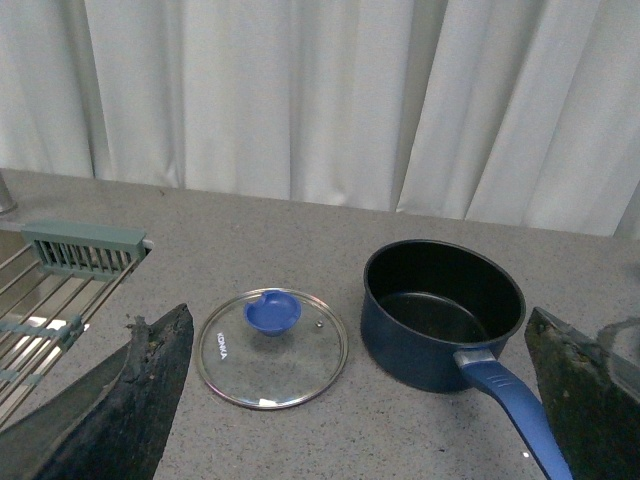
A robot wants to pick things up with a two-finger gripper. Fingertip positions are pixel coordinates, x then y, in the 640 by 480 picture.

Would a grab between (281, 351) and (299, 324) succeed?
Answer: No

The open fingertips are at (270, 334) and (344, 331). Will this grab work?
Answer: No

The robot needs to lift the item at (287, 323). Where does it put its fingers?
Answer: [[235, 331], [309, 329]]

